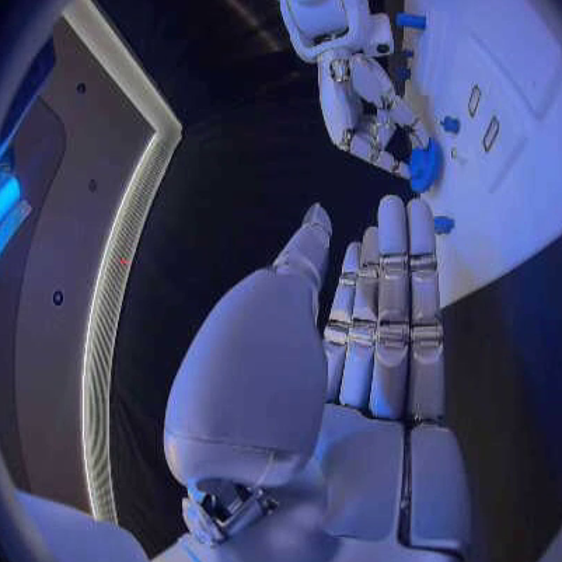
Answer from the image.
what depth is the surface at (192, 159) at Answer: 1176 mm
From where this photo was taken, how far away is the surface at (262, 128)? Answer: 1051 mm
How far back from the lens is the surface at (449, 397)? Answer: 139 mm
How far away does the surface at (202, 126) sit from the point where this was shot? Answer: 1296 mm
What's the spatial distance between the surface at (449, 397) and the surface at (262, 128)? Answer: 1298 mm
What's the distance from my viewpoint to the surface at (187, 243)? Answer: 935 mm
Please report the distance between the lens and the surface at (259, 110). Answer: 1131 mm
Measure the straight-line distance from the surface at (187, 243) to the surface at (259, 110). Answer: 880 mm
